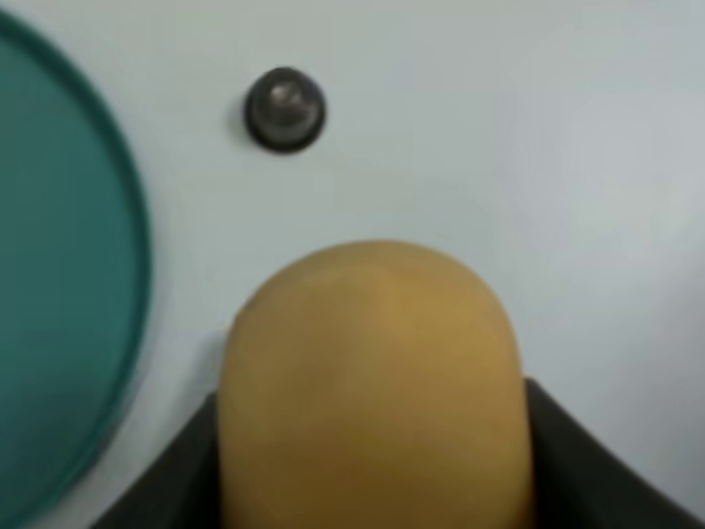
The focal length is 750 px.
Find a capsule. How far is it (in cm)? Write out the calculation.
Position in the image: (285, 109)
Edges: (255, 141), (313, 82)
Size in pixels = sqrt((313 - 255)^2 + (141 - 82)^2) = 83 px
Physical size ≈ 3.6 cm
Depth = focal length * physical size / size in pixels = 750 * 3.6 / 83 = 32.5 cm
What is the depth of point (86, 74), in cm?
32.4
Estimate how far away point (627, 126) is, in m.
0.341
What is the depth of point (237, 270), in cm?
32.1
